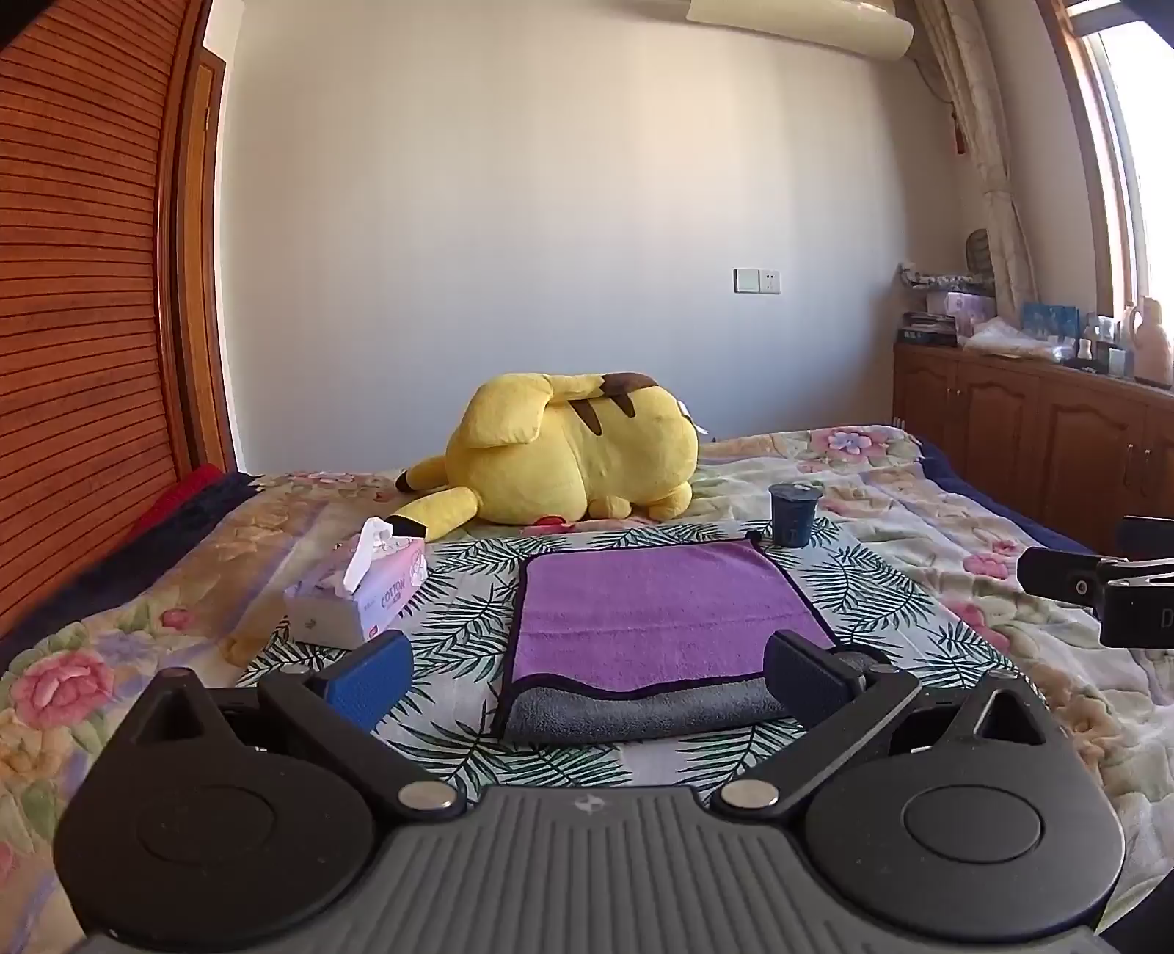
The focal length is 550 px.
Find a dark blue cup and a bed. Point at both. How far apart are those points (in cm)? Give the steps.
Dark blue cup: at (792, 516), depth ≈ 62.4 cm
Bed: at (918, 507), depth ≈ 78.9 cm
Gap in the image plane ≈ 29.9 cm
Depth gap = 78.9 − 62.4 = 16.5 cm
Distance = √(gap in the image plane² + depth gap²) = √(29.9² + 16.5²) = 34.2 cm
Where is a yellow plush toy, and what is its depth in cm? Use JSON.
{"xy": [573, 459], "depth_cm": 78.5}
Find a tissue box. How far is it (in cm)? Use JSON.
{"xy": [360, 595], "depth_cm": 43.9}
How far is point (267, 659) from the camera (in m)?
0.43
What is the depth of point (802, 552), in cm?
62.0
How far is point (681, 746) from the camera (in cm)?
33.6
